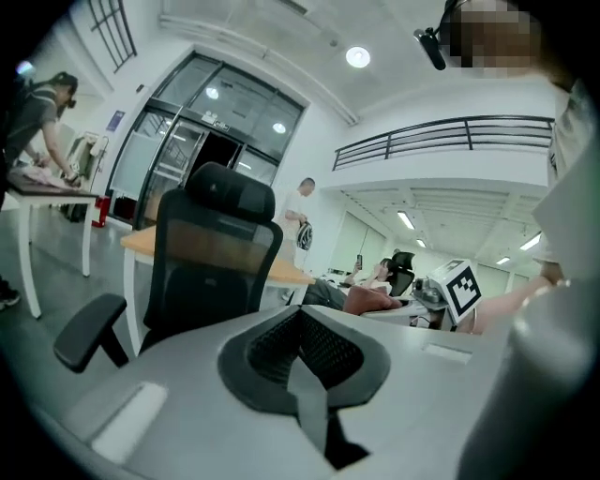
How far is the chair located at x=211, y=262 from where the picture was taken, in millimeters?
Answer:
480 millimeters
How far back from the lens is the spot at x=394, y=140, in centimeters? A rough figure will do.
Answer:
219 centimeters
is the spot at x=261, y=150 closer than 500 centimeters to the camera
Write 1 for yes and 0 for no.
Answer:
1
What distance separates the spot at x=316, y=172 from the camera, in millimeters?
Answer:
3392 millimeters
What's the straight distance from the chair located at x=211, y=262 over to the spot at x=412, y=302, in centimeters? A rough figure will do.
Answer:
59 centimeters
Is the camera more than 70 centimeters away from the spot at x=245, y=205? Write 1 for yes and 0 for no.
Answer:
0
